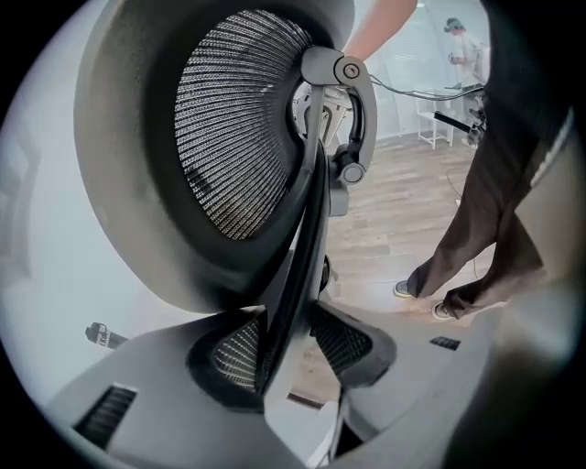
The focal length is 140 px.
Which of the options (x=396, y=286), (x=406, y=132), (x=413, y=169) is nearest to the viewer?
(x=396, y=286)

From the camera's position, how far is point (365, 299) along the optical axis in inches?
32.85

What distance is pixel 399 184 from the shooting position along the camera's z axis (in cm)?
122.7

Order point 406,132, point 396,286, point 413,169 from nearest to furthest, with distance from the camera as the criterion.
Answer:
point 396,286 < point 413,169 < point 406,132

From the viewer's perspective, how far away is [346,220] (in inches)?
51.63

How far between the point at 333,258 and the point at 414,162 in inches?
63.60

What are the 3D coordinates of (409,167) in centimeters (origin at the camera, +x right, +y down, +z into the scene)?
(140.6, -82.2, 128.6)

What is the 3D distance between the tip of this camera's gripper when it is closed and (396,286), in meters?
0.998

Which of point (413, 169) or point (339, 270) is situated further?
point (413, 169)

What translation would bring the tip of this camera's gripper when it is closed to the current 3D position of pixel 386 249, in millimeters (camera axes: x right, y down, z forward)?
(716, 62, 845)

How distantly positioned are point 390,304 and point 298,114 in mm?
1060

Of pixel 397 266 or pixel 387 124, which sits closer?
pixel 397 266

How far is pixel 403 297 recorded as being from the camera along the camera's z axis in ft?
2.339

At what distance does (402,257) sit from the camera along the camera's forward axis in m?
0.858

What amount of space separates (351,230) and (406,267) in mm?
567

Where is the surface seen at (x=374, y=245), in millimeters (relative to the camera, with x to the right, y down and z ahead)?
(651, 90, 1029)

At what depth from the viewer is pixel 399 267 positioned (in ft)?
2.727

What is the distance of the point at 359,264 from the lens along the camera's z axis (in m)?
1.005

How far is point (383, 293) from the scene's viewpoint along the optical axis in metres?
0.798

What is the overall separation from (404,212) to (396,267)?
539mm

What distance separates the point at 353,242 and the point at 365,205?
0.450 m

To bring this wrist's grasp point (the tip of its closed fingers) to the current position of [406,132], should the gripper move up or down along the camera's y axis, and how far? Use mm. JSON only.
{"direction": "up", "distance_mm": 1794}

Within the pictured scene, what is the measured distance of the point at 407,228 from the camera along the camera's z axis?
3.114 feet

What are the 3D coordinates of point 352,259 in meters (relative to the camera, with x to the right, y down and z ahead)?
(0.477, 0.200, 1.053)

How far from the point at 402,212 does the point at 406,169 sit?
74.2 centimetres
